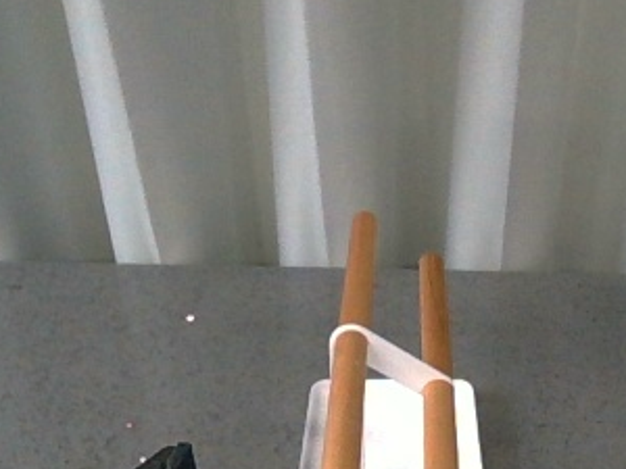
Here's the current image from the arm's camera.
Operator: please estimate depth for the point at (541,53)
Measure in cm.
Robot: 61.1 cm
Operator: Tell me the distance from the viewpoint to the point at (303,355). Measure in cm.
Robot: 60.7 cm
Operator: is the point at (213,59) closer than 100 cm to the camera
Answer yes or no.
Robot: yes
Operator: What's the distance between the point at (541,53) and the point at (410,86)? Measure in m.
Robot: 0.108 m
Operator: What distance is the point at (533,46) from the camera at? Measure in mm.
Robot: 605 mm
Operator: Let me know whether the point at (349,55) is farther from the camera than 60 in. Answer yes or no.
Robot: no
